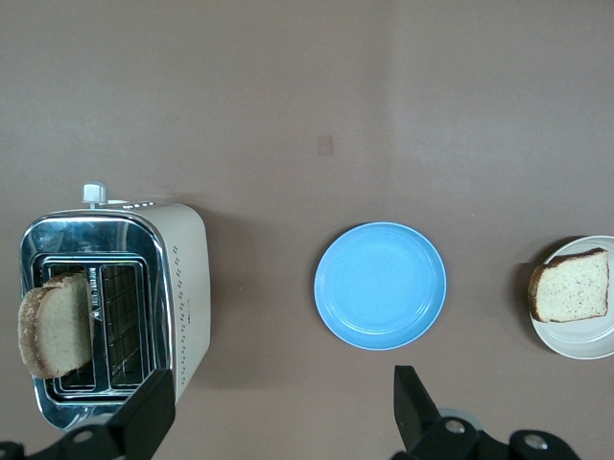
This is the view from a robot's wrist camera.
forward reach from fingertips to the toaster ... 216 millimetres
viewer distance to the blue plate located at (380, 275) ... 568 millimetres
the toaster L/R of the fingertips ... left
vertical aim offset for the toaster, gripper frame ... up: 26 millimetres
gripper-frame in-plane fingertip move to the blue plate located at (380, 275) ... right: 117 millimetres / down: 36 millimetres
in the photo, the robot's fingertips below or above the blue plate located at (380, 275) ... below
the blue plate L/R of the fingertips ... right
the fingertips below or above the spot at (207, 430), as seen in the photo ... above
